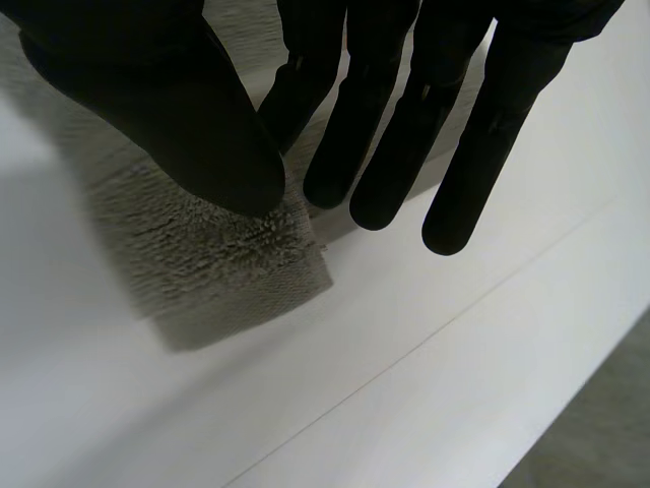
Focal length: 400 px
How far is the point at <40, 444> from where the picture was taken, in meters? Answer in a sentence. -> Along the camera's viewing axis, the point at <40, 444> is 0.141 m out.
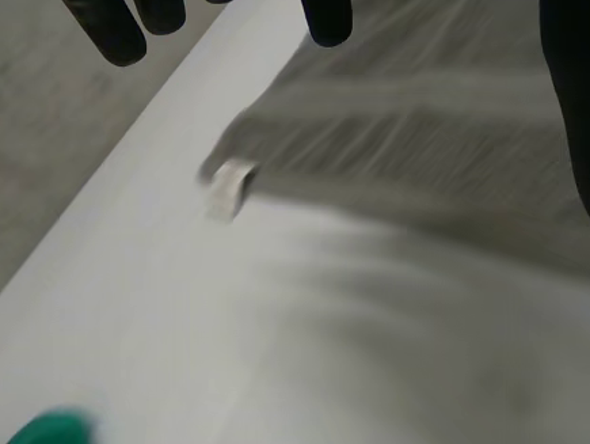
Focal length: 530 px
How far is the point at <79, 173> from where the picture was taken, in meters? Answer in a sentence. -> Along the camera's viewing axis, the point at <79, 173> is 0.739 m out.
